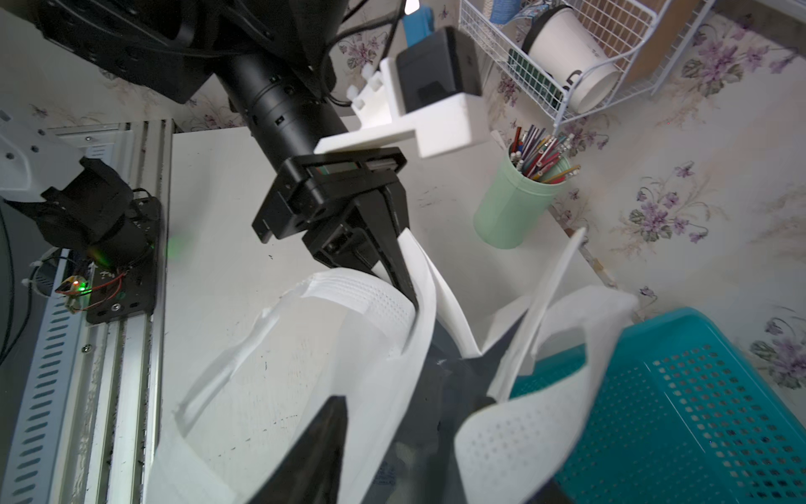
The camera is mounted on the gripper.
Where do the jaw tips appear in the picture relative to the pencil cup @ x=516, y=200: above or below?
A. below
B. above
A
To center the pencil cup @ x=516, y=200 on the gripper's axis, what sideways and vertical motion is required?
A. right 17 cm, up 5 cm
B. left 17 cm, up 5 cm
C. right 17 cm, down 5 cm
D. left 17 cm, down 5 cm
C
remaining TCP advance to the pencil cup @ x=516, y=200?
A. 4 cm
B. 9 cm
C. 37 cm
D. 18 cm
C
